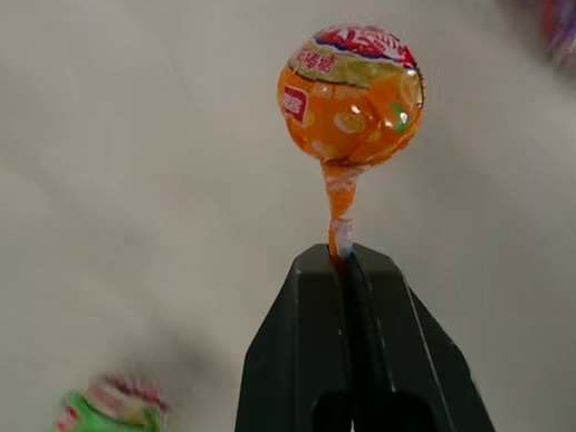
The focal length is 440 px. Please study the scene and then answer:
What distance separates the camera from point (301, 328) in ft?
0.211

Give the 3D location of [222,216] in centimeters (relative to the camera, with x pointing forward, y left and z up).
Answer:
(14.4, 2.1, 0.0)

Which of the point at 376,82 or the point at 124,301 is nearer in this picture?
the point at 376,82

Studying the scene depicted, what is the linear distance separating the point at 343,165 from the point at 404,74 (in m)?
0.021

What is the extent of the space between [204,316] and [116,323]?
0.025 meters

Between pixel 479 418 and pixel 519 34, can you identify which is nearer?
pixel 479 418

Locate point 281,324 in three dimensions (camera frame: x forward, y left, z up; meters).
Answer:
(0.068, 0.001, -0.017)

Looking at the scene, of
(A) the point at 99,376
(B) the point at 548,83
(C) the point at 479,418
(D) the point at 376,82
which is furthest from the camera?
(B) the point at 548,83

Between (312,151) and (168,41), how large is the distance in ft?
0.314

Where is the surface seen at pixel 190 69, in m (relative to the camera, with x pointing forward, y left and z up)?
(0.155, 0.034, 0.051)

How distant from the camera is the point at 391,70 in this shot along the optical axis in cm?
8.5

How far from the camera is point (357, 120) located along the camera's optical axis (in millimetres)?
83

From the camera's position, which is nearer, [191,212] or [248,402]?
[248,402]

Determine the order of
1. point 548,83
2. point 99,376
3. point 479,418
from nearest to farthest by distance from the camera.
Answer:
point 479,418 → point 99,376 → point 548,83

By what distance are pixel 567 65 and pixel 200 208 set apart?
7.23 inches

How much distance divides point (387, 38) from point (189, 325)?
0.096m

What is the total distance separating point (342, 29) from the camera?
9.0 centimetres

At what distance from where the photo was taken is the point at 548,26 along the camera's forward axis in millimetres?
203

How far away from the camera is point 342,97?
0.083 m

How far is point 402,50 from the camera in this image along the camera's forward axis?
8.9 centimetres

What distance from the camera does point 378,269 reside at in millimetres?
81

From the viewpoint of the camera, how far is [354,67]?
0.085 metres
